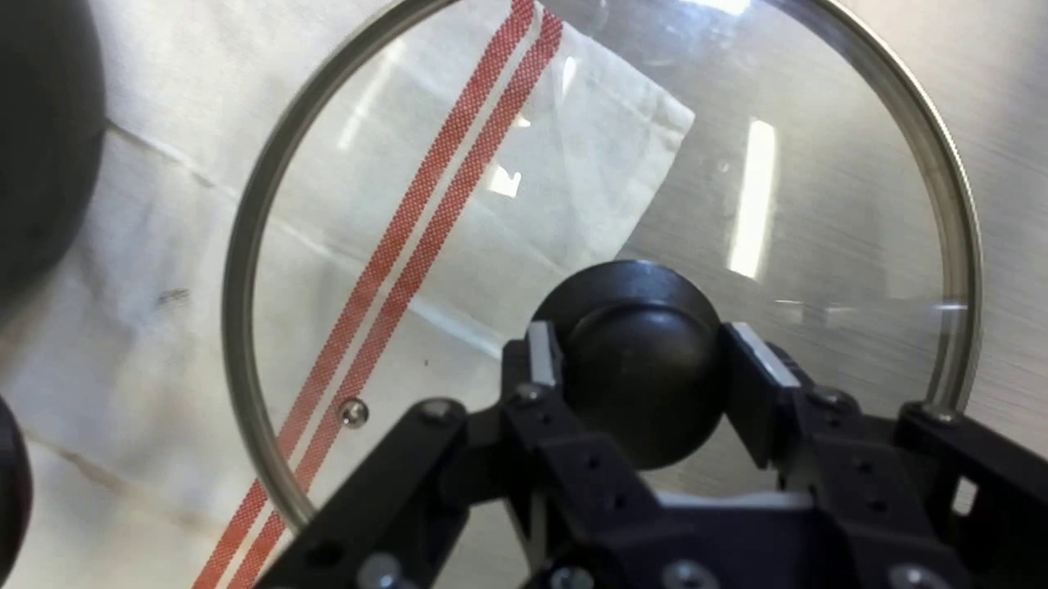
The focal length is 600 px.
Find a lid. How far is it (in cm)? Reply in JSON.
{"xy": [518, 141], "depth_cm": 25.3}
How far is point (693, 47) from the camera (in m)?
0.250
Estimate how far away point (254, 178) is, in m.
0.192
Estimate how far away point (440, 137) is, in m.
0.251
